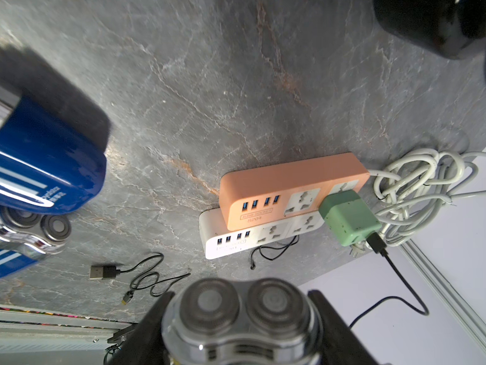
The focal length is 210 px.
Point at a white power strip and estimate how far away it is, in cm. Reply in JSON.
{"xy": [224, 244], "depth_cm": 22.7}
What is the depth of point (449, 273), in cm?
61.3
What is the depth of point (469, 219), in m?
0.49
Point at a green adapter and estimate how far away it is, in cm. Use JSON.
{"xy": [348, 219], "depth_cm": 20.8}
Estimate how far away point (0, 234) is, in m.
0.12
